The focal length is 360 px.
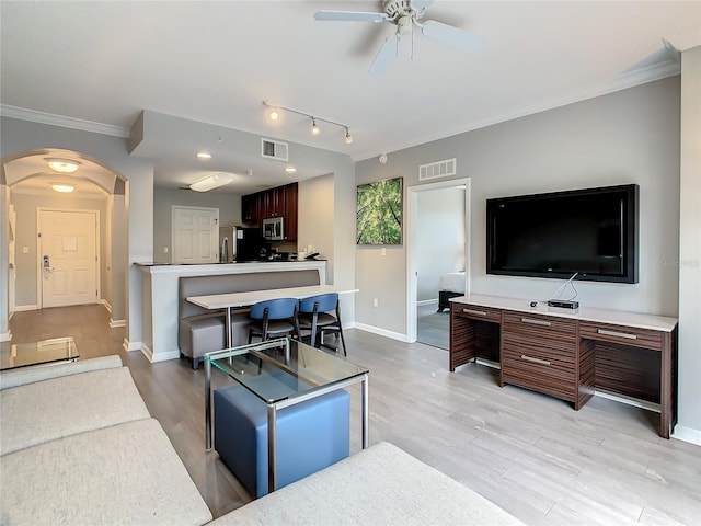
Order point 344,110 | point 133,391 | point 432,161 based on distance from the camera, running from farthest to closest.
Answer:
point 432,161, point 344,110, point 133,391

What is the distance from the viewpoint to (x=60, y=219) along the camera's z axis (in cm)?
770

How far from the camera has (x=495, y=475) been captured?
211 cm

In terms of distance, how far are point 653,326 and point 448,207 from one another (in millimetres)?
5846

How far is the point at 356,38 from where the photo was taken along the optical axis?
2.45 meters

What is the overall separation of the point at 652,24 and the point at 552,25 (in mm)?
624

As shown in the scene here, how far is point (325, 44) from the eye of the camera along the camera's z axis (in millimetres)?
2518

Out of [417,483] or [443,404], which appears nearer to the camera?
[417,483]

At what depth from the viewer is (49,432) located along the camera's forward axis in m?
1.60

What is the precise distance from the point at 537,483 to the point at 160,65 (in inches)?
150

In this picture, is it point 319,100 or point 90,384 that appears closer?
point 90,384

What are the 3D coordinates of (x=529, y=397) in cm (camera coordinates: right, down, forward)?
(158, 118, 318)

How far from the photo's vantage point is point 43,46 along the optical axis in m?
2.55

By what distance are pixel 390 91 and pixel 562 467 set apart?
3149 mm

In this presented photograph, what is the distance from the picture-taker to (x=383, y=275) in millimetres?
5250

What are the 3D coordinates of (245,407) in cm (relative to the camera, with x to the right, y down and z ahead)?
(-58, 80, 201)

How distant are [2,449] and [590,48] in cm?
404

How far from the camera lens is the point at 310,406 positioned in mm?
1952

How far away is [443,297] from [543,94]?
439 cm

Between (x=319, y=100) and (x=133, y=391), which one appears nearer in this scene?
(x=133, y=391)

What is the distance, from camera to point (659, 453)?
2330 mm

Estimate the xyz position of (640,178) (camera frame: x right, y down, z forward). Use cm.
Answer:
(237, -69, 295)

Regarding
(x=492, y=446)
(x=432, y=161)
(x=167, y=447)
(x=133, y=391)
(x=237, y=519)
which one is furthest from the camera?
(x=432, y=161)
